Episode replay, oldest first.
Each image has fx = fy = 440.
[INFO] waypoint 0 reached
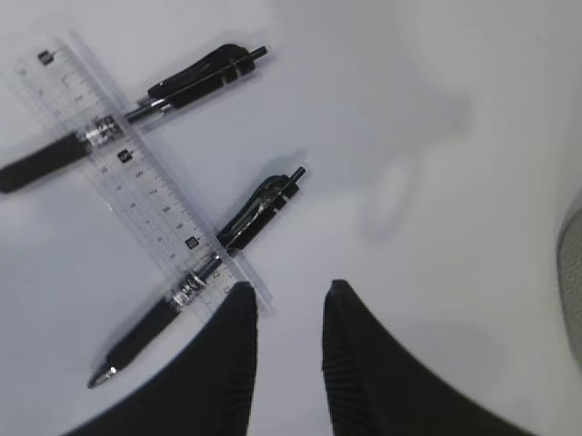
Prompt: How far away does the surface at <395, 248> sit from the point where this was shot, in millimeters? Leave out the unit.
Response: 250

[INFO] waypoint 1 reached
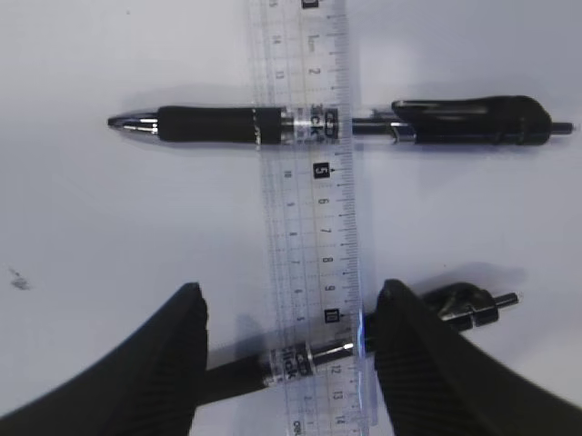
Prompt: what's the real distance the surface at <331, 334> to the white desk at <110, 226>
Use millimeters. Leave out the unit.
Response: 84

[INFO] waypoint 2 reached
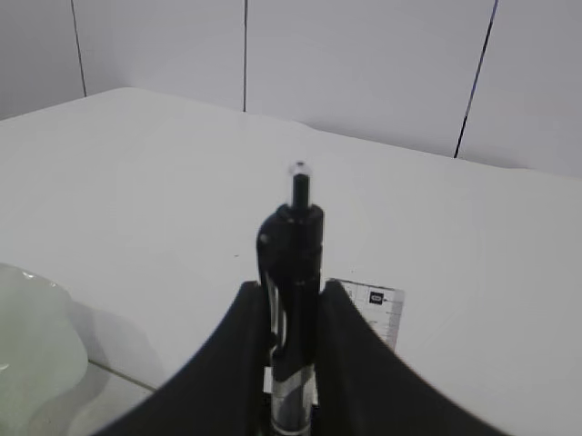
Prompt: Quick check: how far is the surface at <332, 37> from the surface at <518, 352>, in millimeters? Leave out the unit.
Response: 553

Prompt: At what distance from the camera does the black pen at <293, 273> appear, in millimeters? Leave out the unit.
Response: 106

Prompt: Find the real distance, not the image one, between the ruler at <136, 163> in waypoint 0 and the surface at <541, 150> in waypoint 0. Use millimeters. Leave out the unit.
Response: 228

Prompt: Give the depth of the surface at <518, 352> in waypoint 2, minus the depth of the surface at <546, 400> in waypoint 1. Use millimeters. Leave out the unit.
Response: 289

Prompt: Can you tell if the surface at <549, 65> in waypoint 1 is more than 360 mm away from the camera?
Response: Nope.

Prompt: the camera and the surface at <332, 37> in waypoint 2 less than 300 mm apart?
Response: Nope.

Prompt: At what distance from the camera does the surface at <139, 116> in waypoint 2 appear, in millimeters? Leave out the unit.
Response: 804

